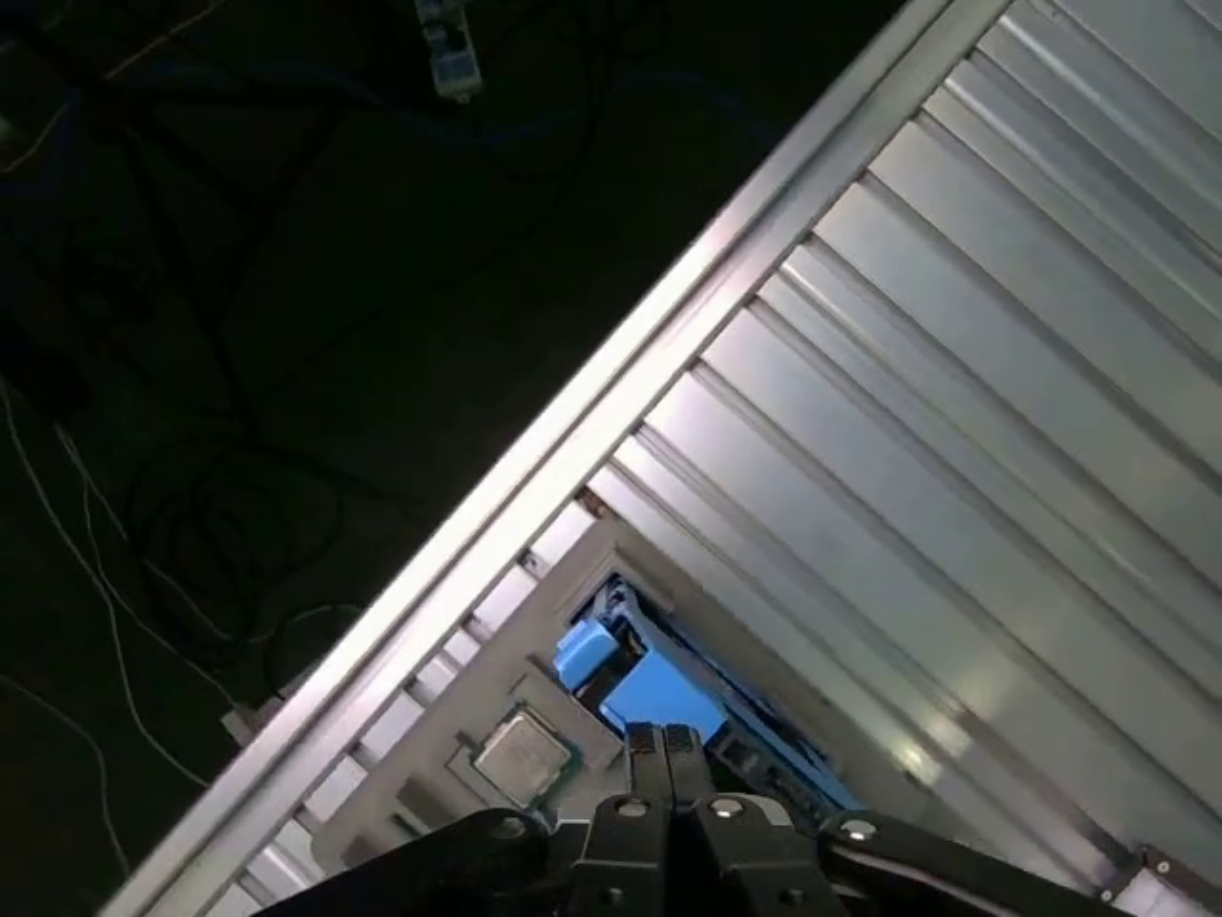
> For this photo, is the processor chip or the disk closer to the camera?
the disk
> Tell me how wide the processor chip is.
~3.3 cm
